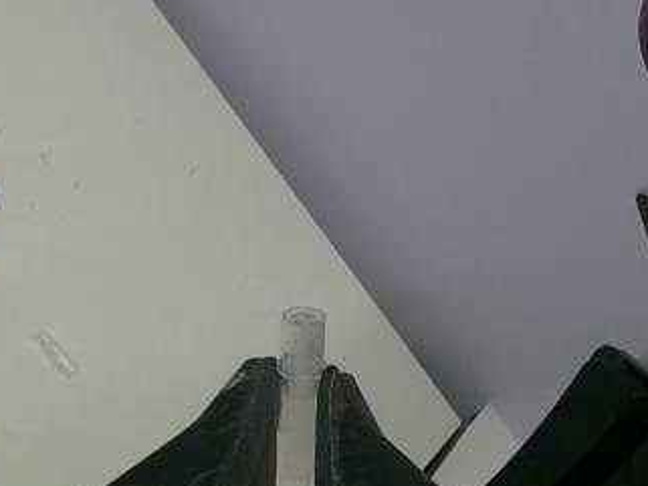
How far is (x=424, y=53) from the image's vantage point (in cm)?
75.4

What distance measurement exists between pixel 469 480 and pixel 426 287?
19.8 cm

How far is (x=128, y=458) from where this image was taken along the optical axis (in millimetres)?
483

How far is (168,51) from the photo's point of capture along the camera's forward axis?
0.804 metres

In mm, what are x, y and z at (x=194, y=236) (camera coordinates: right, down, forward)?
(-106, -4, 659)

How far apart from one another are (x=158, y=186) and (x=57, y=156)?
0.294 feet

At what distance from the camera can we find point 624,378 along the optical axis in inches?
7.81

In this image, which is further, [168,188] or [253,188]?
[253,188]

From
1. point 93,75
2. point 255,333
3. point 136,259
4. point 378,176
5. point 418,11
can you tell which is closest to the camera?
point 136,259

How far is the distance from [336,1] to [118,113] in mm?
247

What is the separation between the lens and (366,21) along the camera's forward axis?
0.777 meters

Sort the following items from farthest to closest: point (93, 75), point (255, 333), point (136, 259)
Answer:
1. point (93, 75)
2. point (255, 333)
3. point (136, 259)

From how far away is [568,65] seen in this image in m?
0.696

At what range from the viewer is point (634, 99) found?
675mm

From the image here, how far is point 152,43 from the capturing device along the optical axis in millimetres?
791

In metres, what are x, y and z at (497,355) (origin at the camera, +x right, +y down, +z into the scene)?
(0.173, 0.113, 0.781)

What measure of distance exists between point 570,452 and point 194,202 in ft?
1.724

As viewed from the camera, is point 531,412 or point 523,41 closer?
point 523,41

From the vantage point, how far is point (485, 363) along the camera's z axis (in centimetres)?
79.0

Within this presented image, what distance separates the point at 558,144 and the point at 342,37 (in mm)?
236

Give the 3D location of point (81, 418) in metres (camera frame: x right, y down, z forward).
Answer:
(-0.148, 0.107, 0.478)

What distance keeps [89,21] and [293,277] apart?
0.301 m

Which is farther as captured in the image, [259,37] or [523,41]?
[259,37]
